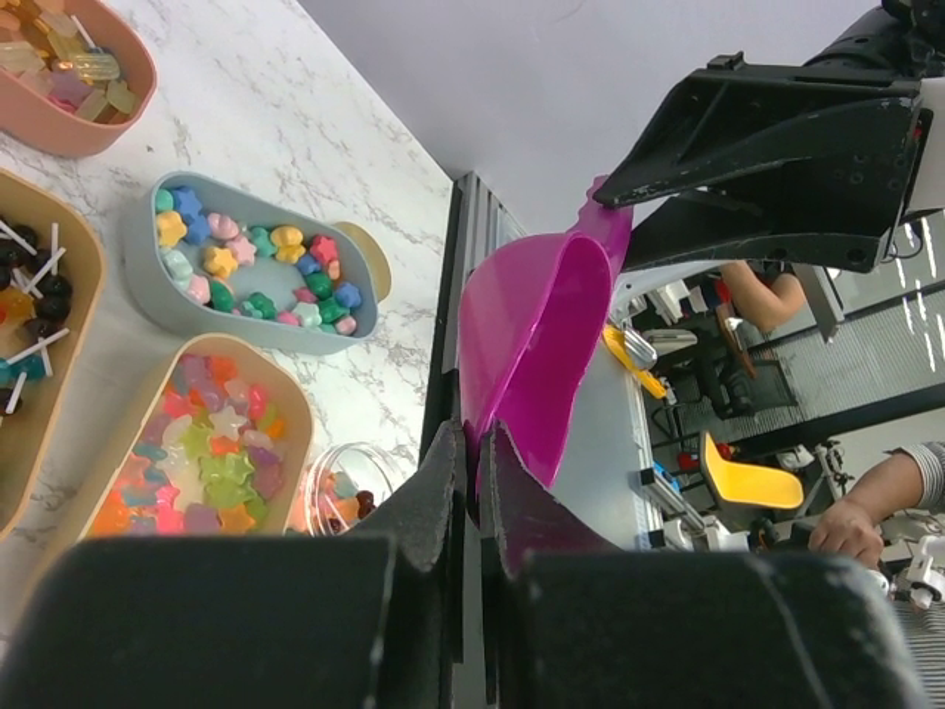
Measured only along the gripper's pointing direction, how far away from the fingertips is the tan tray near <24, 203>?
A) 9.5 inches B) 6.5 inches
B
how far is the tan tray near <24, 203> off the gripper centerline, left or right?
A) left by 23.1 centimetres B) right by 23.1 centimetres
A
